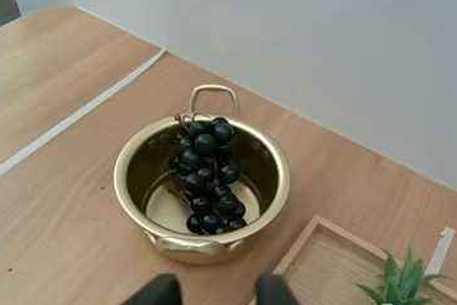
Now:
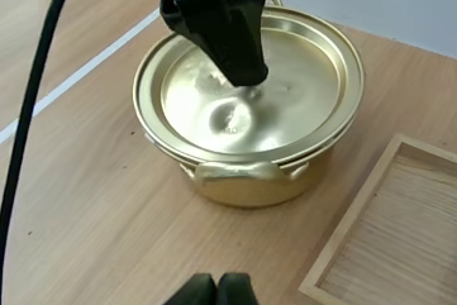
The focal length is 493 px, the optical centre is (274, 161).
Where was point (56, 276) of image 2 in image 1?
out of view
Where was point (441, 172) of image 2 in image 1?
[346, 249]
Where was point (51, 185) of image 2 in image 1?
[30, 229]
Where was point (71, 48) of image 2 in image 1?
[53, 101]
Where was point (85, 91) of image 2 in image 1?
[63, 145]
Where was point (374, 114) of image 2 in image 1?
[301, 193]
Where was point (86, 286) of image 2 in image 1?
out of view
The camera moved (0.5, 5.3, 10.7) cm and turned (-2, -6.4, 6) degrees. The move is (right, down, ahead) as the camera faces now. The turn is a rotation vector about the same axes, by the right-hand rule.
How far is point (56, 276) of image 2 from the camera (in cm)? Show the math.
In image 1: out of view, so can't triangulate
Estimated depth ≈ 35.1 cm
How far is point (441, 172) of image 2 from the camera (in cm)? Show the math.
In image 1: (346, 249)
Lens distortion: small
With the camera's turn undone = (346, 249) rotated by (2, 6.4, -6) degrees = (411, 222)
Disparity in y = 222 - 172 = 50 px
Pixels from centre = 222 - 161 = 61 px
Depth = (focal length · move down - pixels from centre · move ahead) / disparity = (493 · 5.3 - 61 · 10.7) / 50 = (2612.9 - 652.7) / 50 = 1960.2 / 50 = 39.2 cm
